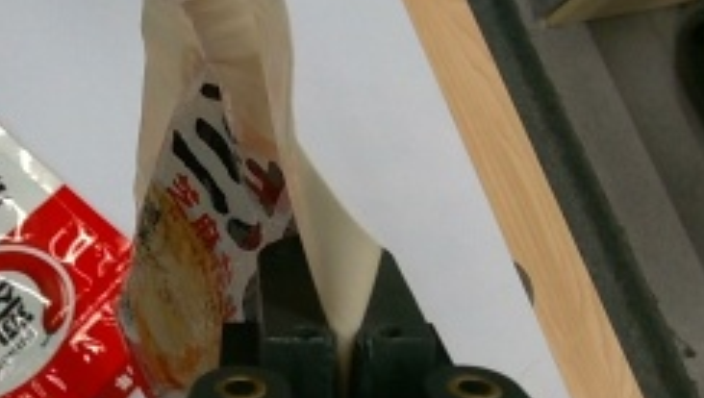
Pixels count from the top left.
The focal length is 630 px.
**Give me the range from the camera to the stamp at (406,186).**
can't see any stamp

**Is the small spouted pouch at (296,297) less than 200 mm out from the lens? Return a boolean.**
no small spouted pouch in view

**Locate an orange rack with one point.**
no orange rack in view

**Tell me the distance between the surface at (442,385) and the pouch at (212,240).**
72 mm

